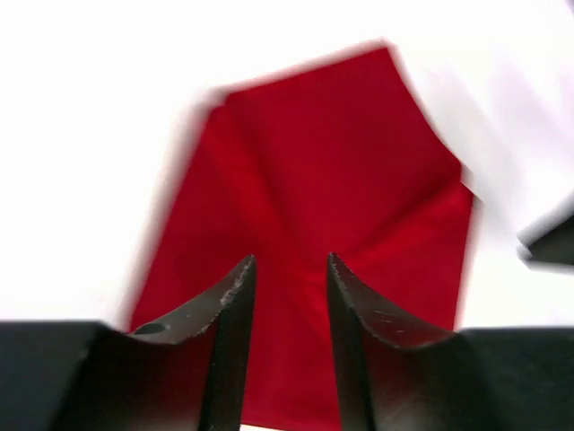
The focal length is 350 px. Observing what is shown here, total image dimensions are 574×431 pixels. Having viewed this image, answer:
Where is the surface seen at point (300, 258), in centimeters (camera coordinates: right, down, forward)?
(0.6, 3.0, 26.0)

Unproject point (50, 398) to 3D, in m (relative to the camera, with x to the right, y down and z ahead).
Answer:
(-0.022, 0.016, 0.031)

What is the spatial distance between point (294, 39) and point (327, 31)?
36 mm

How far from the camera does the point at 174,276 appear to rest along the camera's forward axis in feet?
0.754

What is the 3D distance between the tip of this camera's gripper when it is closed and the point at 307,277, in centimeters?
11.3

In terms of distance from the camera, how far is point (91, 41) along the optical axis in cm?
24.8

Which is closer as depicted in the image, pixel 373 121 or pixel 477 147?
pixel 373 121

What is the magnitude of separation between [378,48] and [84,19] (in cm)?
24.5

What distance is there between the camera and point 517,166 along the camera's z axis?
1.179 feet

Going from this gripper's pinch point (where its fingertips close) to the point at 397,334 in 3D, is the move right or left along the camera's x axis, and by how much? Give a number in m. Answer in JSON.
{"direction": "right", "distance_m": 0.024}

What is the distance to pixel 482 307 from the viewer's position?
30.7 cm

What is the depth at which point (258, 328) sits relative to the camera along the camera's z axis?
0.784 feet

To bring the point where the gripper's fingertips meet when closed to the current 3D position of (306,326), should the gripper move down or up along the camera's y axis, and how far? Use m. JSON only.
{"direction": "down", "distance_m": 0.059}

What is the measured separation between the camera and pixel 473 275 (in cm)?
31.1

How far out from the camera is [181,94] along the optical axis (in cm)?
25.9

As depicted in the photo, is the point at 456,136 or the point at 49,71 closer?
the point at 49,71

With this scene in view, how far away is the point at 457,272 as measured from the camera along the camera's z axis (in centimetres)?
30.6

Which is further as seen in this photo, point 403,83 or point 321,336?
point 403,83

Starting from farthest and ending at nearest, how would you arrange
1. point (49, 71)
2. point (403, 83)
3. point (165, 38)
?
point (403, 83) > point (165, 38) > point (49, 71)

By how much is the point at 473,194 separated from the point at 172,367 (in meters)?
0.341

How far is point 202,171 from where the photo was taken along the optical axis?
25.1cm

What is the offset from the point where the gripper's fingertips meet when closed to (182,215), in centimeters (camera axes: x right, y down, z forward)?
(-7.3, -1.9, 9.1)

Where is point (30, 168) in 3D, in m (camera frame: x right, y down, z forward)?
(-0.164, -0.031, 0.218)

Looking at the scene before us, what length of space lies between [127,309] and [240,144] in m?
0.137

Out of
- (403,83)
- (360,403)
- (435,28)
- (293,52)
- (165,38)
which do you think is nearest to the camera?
(360,403)

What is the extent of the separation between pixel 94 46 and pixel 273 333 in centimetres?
23.9

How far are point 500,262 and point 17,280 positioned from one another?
37.5 centimetres
